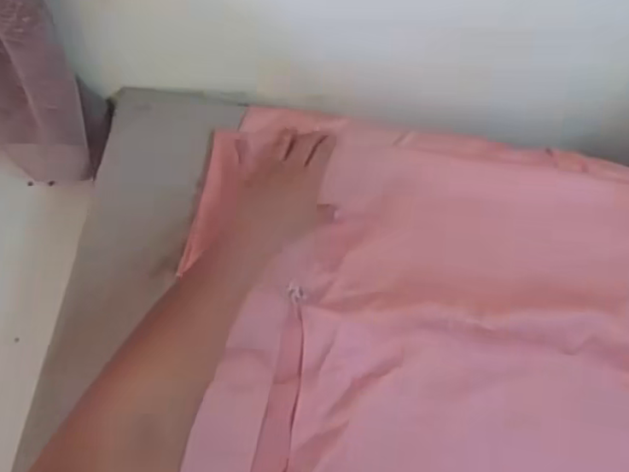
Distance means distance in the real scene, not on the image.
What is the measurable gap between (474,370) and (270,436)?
0.629 ft

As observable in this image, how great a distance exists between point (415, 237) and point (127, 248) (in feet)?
0.953

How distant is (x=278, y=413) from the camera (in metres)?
0.550

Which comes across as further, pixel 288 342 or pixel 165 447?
pixel 288 342

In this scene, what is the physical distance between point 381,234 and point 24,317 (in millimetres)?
436

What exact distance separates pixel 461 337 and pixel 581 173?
226 millimetres

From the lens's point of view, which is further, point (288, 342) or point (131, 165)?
point (131, 165)

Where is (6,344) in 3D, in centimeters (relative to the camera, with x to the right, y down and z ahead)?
(-36.0, 12.6, 70.9)

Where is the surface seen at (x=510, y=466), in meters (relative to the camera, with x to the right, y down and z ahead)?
(0.164, 0.194, 0.525)

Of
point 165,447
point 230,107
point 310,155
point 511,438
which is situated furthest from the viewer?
point 230,107

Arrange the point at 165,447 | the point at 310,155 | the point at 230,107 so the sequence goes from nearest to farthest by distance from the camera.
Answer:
the point at 165,447
the point at 310,155
the point at 230,107

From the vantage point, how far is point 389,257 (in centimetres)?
60.3

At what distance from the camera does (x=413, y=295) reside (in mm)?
589

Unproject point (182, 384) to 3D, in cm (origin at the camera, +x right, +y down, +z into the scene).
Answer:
(-8.0, 8.9, 36.8)

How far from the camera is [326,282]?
1.924ft

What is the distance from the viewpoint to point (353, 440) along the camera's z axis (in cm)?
54.0

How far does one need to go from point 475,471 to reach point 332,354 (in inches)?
6.11

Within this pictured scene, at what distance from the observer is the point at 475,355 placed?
0.566 meters

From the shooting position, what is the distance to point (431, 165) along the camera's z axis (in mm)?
643

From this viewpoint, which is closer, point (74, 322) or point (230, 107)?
point (74, 322)

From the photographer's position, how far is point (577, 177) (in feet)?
2.097

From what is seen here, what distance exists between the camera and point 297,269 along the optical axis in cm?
58.8

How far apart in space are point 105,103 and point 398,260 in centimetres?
37.6
